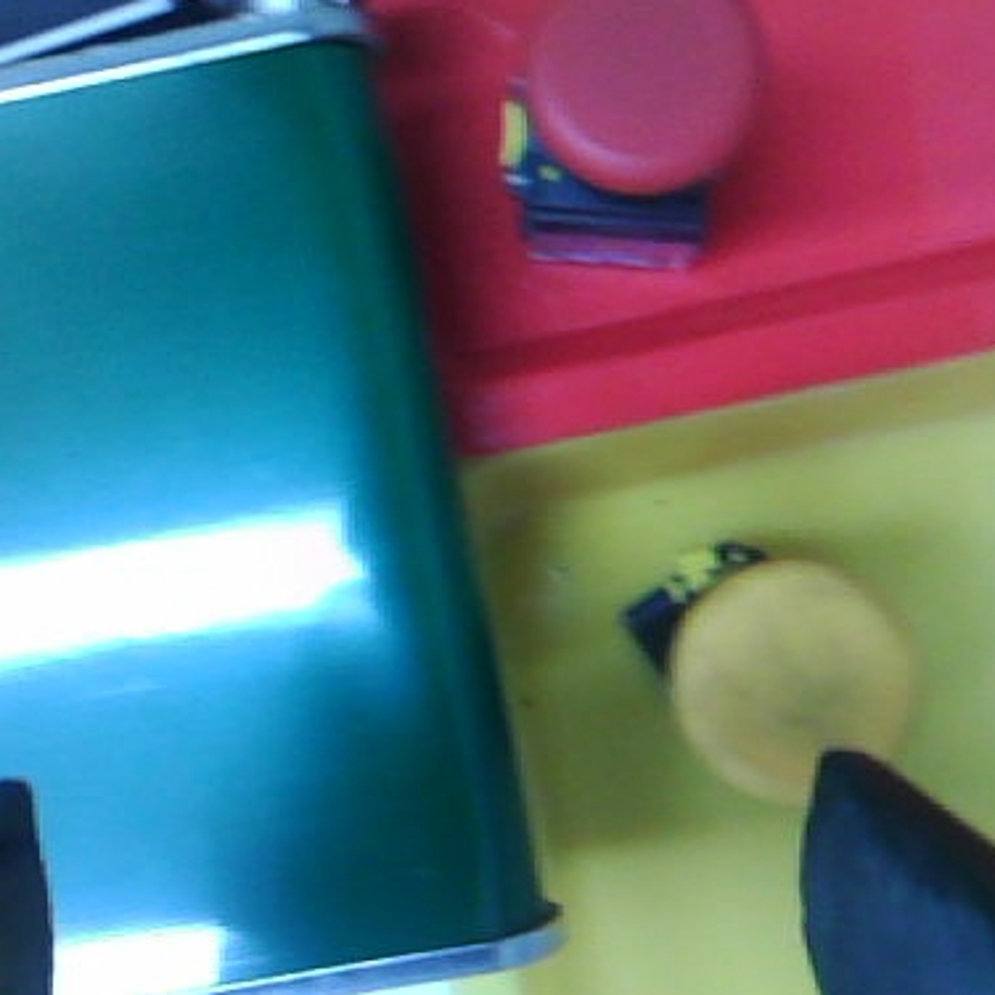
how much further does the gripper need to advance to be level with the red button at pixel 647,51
That'd be 12.1 centimetres.
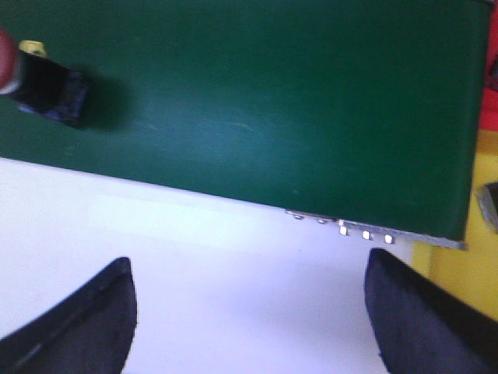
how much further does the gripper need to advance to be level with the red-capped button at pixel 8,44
That'd be 13.9 centimetres.
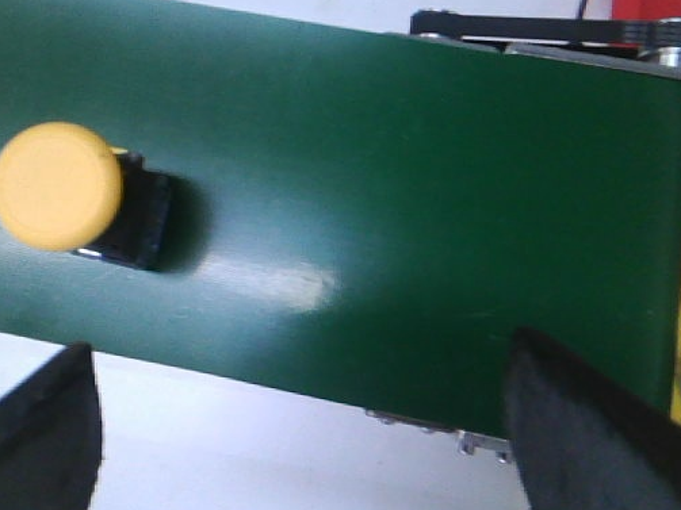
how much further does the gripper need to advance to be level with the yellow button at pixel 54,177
That'd be 8.5 centimetres.
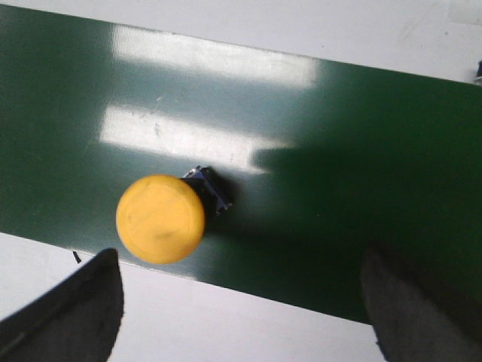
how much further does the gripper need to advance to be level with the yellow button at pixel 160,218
That'd be 3.0 centimetres.
